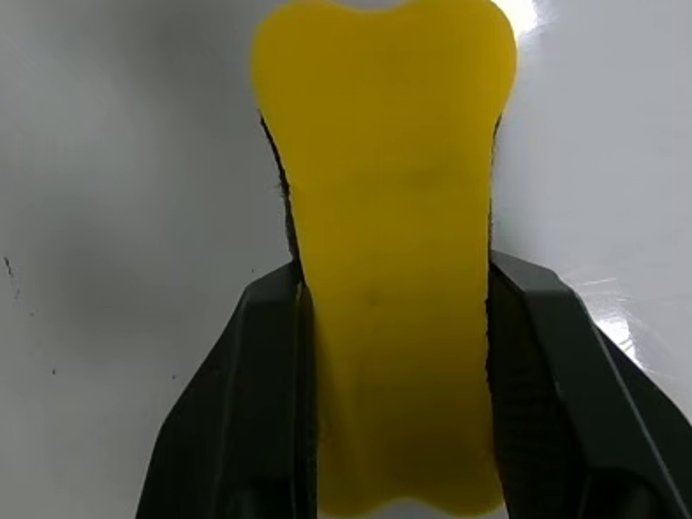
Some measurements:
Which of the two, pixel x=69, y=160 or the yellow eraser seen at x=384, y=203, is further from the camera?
The more distant is pixel x=69, y=160.
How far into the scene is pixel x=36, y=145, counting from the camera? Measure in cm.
It's 10.9 centimetres away.
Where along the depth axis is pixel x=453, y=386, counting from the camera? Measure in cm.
Close to 8.6 centimetres.
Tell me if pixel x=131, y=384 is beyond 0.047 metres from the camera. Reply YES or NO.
YES
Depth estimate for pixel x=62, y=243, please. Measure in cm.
It's roughly 11.1 centimetres from the lens.
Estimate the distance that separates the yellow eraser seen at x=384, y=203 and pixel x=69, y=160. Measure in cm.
About 5.7 centimetres apart.
